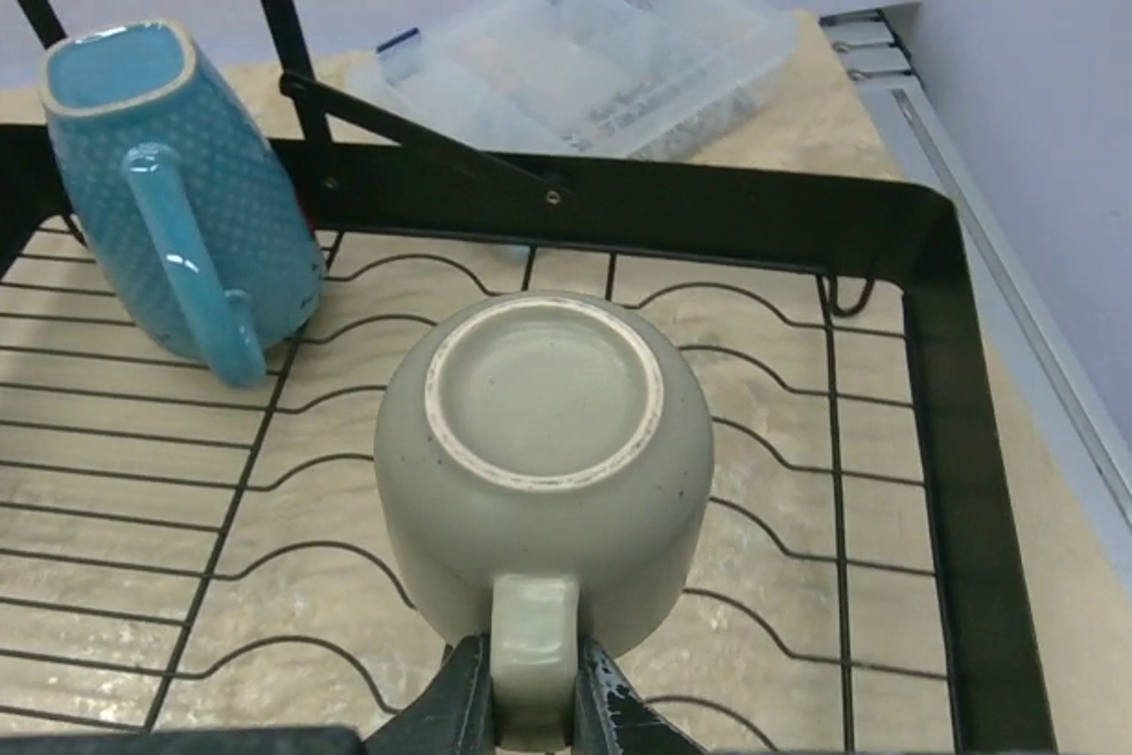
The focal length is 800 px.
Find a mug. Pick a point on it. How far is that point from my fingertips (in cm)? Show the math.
Where the fingertips would meet: pixel (537, 649), depth ≈ 14.6 cm
Mug: pixel (201, 243), depth ≈ 25.8 cm
Forward = object depth - fingertip depth = 25.8 - 14.6 = 11.2 cm
Right of the fingertips ≈ -11.1 cm
Down from the fingertips ≈ -10.3 cm
Total distance = √(forward² + right² + down²) = √(11.2² + (-11.1)² + (-10.3)²) = 18.8 cm
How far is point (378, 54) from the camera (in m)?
0.406
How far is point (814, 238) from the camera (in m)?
0.332
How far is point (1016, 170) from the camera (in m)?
0.419
